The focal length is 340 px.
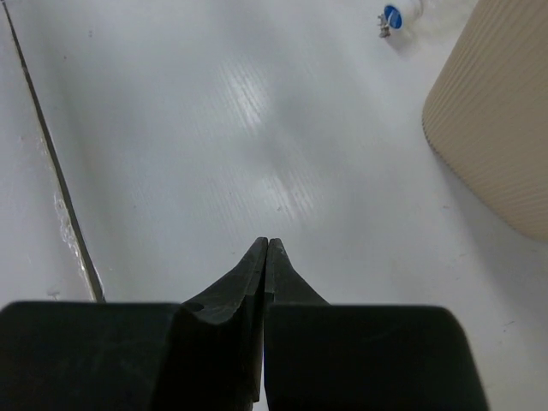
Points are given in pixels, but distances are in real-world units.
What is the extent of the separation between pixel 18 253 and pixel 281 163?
287 mm

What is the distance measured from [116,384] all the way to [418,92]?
0.374 m

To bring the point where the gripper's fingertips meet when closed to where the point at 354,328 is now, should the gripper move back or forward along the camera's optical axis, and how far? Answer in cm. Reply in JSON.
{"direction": "back", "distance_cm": 11.7}

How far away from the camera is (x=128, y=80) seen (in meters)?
0.374

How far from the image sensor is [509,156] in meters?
0.237

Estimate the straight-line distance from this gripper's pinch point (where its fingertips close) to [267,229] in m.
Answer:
0.182

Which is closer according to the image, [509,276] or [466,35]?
[466,35]

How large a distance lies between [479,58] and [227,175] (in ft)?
0.766

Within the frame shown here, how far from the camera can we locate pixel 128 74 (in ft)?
1.232

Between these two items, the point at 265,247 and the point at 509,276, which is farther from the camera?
the point at 509,276

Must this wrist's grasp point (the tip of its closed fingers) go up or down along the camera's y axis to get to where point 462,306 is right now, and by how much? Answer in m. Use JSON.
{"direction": "down", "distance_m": 0.076}

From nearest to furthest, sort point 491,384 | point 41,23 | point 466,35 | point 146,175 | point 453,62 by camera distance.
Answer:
point 466,35 → point 453,62 → point 491,384 → point 146,175 → point 41,23

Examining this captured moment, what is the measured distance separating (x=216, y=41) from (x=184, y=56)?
39mm

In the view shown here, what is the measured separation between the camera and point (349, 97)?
13.75 inches

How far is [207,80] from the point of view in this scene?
36.6 cm

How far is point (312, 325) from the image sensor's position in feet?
0.105

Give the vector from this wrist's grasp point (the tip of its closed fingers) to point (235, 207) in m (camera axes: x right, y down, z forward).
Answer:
(-0.040, -0.015, 0.188)

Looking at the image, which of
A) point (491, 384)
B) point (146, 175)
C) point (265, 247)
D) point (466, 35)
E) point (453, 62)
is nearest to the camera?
point (265, 247)

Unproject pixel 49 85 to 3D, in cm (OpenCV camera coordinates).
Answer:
(-26.7, -13.5, 38.1)

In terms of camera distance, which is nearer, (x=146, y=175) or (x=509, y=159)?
(x=509, y=159)

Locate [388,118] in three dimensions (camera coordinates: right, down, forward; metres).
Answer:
(0.109, -0.086, 0.342)

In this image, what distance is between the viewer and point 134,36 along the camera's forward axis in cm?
38.4

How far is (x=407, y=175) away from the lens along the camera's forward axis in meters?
0.330

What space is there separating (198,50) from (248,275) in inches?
13.59

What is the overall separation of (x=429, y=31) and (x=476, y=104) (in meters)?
0.168

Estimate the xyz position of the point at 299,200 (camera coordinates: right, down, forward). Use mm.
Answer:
(17, -2, 334)

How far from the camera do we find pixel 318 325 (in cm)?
3.2
